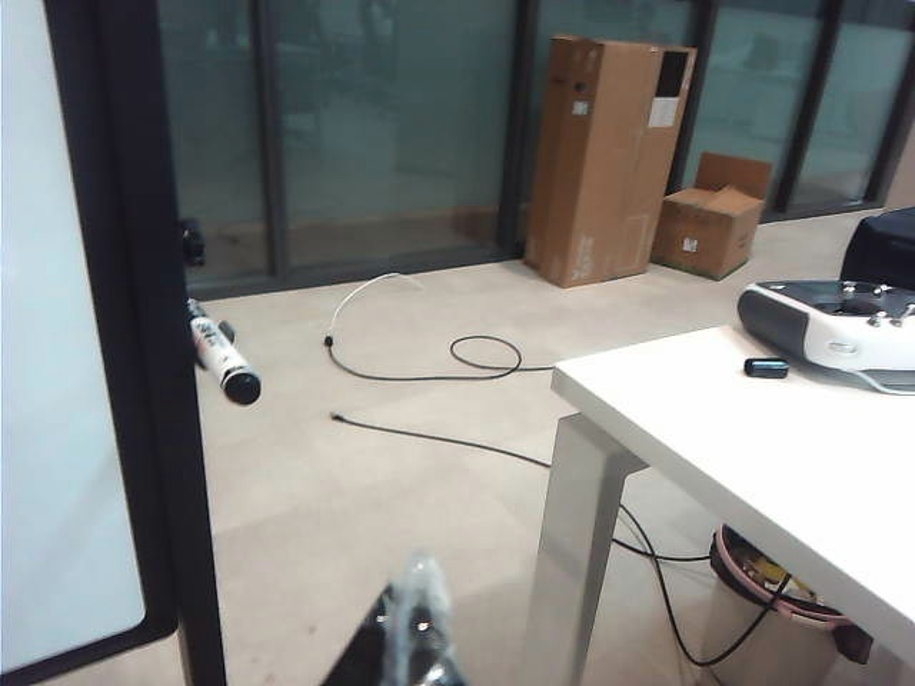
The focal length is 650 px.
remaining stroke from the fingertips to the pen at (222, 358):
17.2 cm
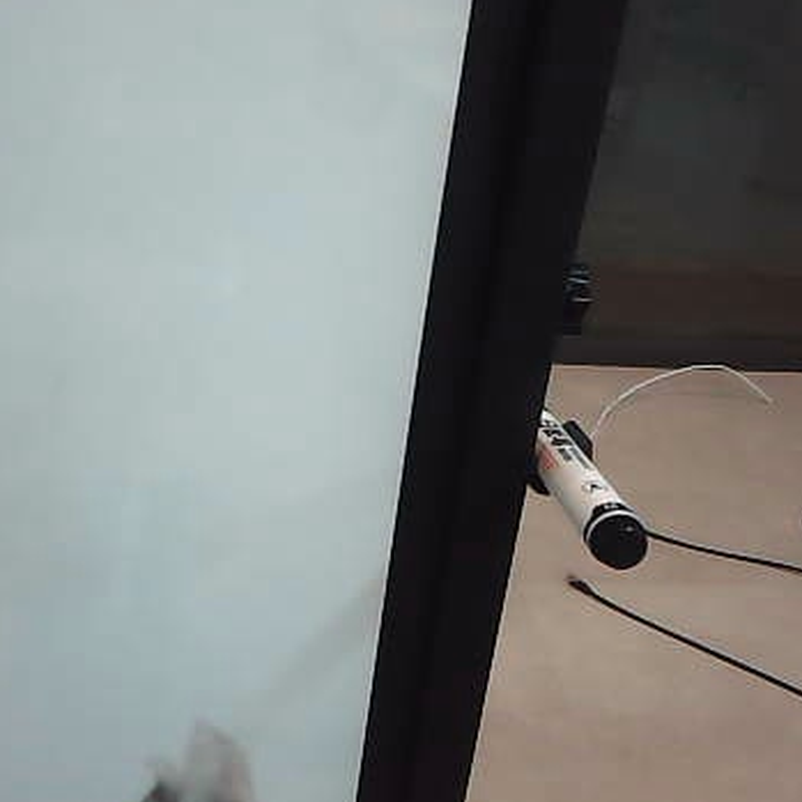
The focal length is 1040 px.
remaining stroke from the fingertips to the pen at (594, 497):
16.5 cm
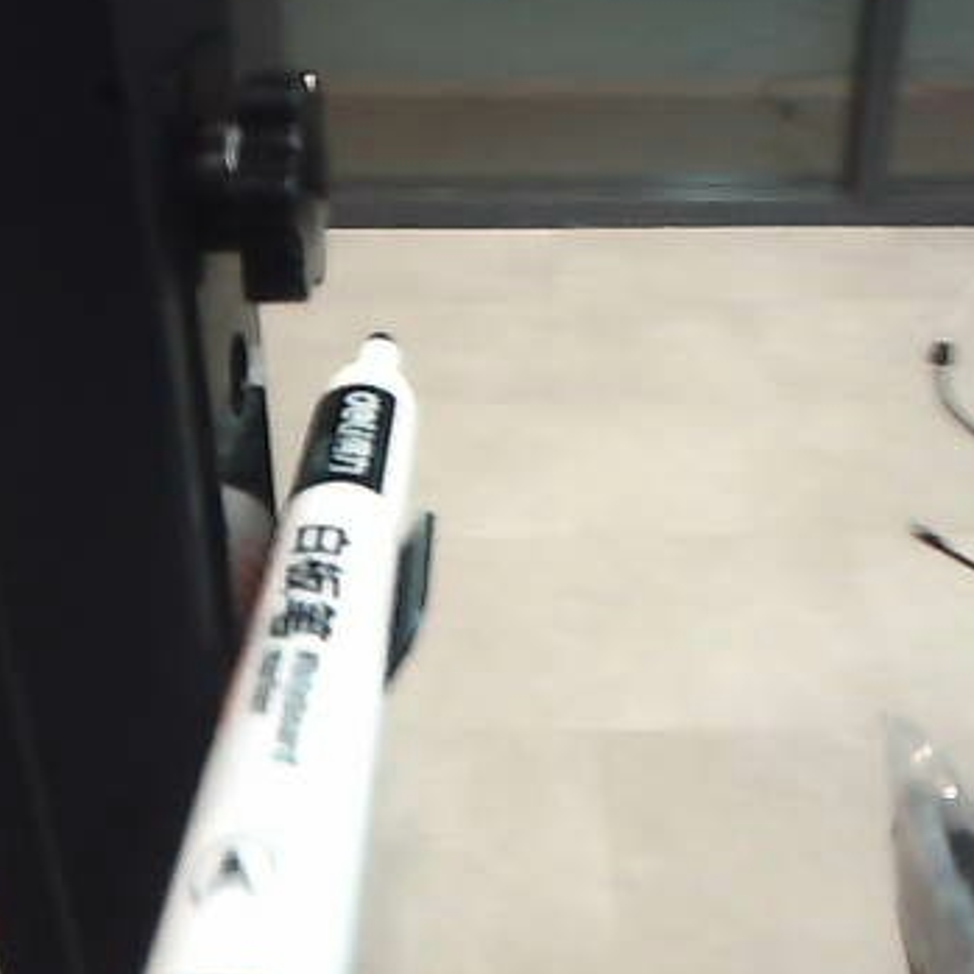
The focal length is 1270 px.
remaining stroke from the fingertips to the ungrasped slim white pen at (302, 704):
1.9 cm
